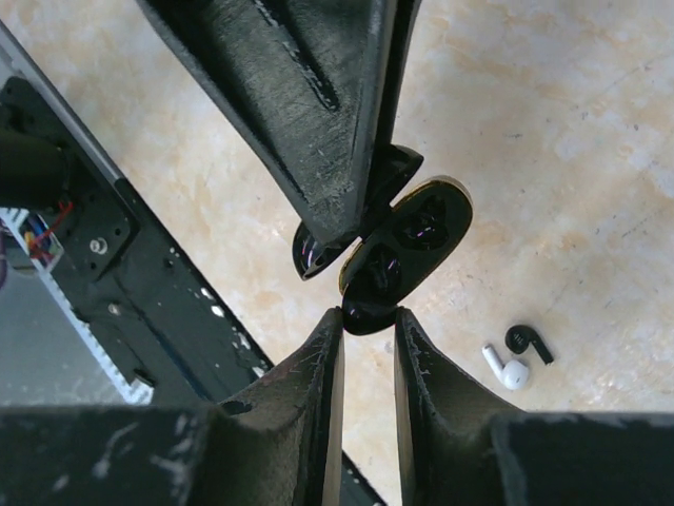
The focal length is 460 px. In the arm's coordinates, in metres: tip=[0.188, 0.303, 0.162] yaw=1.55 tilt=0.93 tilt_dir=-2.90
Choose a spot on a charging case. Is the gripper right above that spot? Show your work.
Charging case: pixel (407, 242)
Going straight down, the gripper lands at: (372, 318)
Gap right in the picture ≈ 0.012 m
Gap up in the picture ≈ 0.024 m
Picture right, in the arm's axes = (cos(yaw), sin(yaw)) = (cos(1.55), sin(1.55)) = (0.021, 1.000)
Picture up, in the arm's axes = (-sin(yaw), cos(yaw)) = (-1.000, 0.021)
Move = gap right × picture right + gap up × picture up = 0.012 × (0.021, 1.000) + 0.024 × (-1.000, 0.021) = (-0.024, 0.013) m
Goal = tip + move = (0.188, 0.303) + (-0.024, 0.013) = (0.164, 0.316) m
Length of the move = √((-0.024)² + 0.013²) = 0.027 m
Lined up (within 0.02 m)? 0.027 ≥ 0.02, so no
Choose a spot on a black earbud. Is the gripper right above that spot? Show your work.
Black earbud: pixel (518, 337)
Going straight down, the gripper lands at: (372, 318)
Gap right in the picture ≈ 0.042 m
Gap up in the picture ≈ -0.025 m
Picture right, in the arm's axes = (cos(yaw), sin(yaw)) = (cos(1.55), sin(1.55)) = (0.021, 1.000)
Picture up, in the arm's axes = (-sin(yaw), cos(yaw)) = (-1.000, 0.021)
Move = gap right × picture right + gap up × picture up = 0.042 × (0.021, 1.000) + (-0.025) × (-1.000, 0.021) = (0.026, 0.041) m
Goal = tip + move = (0.188, 0.303) + (0.026, 0.041) = (0.214, 0.344) m
Length of the move = √(0.026² + 0.041²) = 0.049 m
Lined up (within 0.02 m)? 0.049 ≥ 0.02, so no
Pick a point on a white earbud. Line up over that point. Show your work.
White earbud: pixel (508, 370)
Going straight down, the gripper lands at: (372, 318)
Gap right in the picture ≈ 0.035 m
Gap up in the picture ≈ -0.045 m
Picture right, in the arm's axes = (cos(yaw), sin(yaw)) = (cos(1.55), sin(1.55)) = (0.021, 1.000)
Picture up, in the arm's axes = (-sin(yaw), cos(yaw)) = (-1.000, 0.021)
Move = gap right × picture right + gap up × picture up = 0.035 × (0.021, 1.000) + (-0.045) × (-1.000, 0.021) = (0.046, 0.034) m
Goal = tip + move = (0.188, 0.303) + (0.046, 0.034) = (0.234, 0.337) m
Length of the move = √(0.046² + 0.034²) = 0.057 m
Lined up before moving (within 0.02 m)? 0.057 ≥ 0.02, so no
